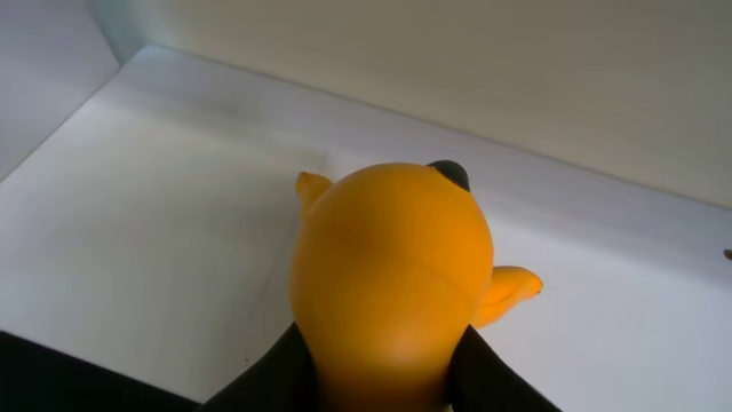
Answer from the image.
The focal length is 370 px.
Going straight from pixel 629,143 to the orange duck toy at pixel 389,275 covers 21.5 cm.
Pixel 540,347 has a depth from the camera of 17.6 cm.
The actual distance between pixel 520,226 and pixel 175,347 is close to 18.6 cm.
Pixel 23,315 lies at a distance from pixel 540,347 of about 23.7 cm.
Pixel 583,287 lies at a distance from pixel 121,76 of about 30.8 cm.
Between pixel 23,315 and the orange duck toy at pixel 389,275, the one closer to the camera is the orange duck toy at pixel 389,275.
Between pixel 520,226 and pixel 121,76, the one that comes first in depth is pixel 520,226.
